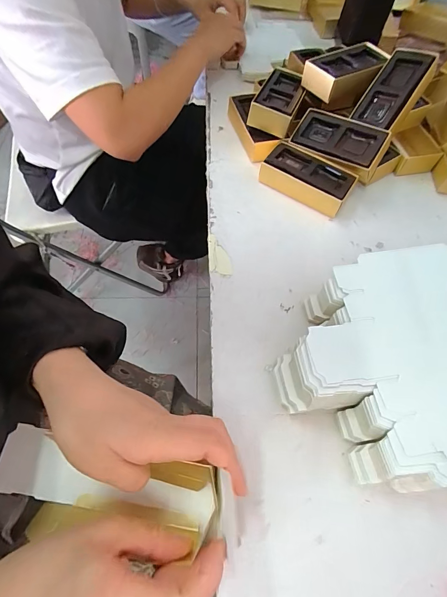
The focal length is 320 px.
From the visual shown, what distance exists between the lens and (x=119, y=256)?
1265 millimetres

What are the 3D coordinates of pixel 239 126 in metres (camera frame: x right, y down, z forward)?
(0.024, -0.260, 0.492)

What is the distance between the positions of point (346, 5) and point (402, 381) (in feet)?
2.277

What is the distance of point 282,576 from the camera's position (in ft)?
0.770

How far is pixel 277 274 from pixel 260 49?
612 millimetres

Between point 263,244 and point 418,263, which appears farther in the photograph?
point 263,244

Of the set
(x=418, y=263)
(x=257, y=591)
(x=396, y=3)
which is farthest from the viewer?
(x=396, y=3)

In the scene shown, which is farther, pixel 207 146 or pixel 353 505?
pixel 207 146

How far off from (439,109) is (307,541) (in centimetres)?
58.2

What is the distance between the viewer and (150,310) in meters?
1.146

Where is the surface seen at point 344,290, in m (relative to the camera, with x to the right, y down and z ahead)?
(0.116, -0.008, 0.311)

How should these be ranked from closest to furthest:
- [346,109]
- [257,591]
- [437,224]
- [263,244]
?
[257,591] → [263,244] → [437,224] → [346,109]

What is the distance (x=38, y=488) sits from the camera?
26.2 cm

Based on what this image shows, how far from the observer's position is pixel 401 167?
1.492 feet

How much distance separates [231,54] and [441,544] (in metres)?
0.756

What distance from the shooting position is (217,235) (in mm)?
390

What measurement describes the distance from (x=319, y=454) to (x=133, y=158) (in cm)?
43.6

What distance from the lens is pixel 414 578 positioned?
0.241m

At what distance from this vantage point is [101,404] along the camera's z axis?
221mm

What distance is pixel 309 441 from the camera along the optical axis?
28.1 centimetres

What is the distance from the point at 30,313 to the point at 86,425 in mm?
116

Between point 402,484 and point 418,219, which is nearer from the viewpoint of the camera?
point 402,484

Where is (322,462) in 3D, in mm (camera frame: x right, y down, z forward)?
(83, 138, 273)
